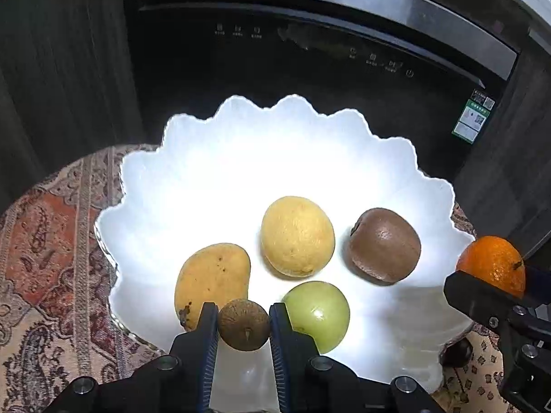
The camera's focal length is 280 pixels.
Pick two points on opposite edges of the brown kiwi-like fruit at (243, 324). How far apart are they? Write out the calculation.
Physical size ≈ 2.2 cm
Edge pixels: (243, 299), (243, 351)
Size in the image = 351 - 299 = 52 px
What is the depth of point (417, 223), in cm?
22.0
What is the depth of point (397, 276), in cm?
19.2
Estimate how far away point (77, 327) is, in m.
0.19
